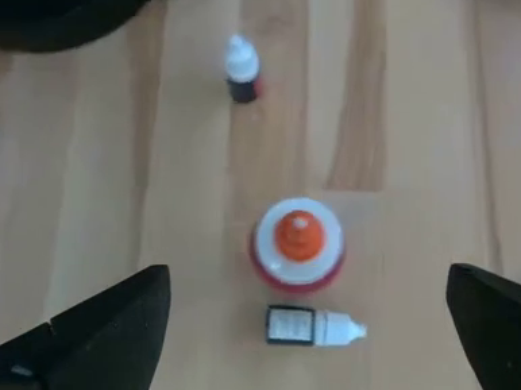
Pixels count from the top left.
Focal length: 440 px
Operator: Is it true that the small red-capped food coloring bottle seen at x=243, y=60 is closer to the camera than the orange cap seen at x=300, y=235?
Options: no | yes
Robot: no
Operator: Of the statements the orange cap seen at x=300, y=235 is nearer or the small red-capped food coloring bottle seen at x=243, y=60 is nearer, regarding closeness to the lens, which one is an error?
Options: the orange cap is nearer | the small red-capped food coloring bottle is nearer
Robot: the small red-capped food coloring bottle is nearer
